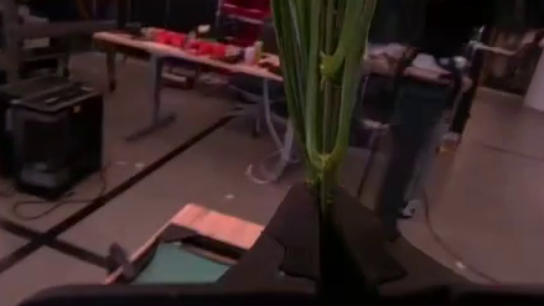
Question: closer one? the point at (526, 192) / the point at (300, 36)
Answer: the point at (300, 36)

Question: am i right that the point at (239, 61) is further from camera than the point at (91, 24)
Answer: no

Question: Which is further off, the point at (27, 30) or the point at (518, 154)?
Answer: the point at (518, 154)

Question: Please report the distance between the lens and the point at (447, 229). Roughly is fine.
Answer: 2.8 m

Question: Please compute the straight-line distance between the point at (518, 154) and the point at (447, 229). Roughly is fine.
Answer: 2.1 m

